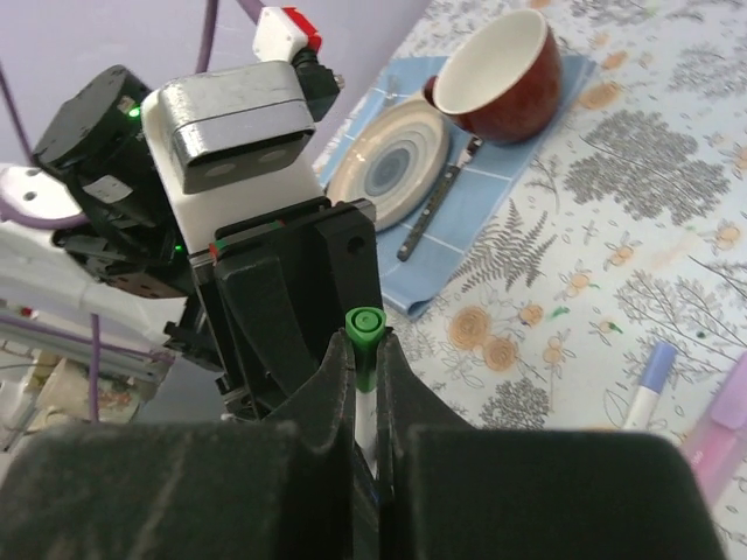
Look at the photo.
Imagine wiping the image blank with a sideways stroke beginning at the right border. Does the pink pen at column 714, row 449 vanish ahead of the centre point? Yes.
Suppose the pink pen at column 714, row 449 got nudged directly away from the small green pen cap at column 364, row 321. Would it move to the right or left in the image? Right.
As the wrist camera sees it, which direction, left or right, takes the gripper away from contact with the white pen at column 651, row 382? Left.
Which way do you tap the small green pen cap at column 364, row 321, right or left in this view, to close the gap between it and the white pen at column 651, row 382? Right.
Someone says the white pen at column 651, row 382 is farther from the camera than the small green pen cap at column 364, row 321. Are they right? Yes.
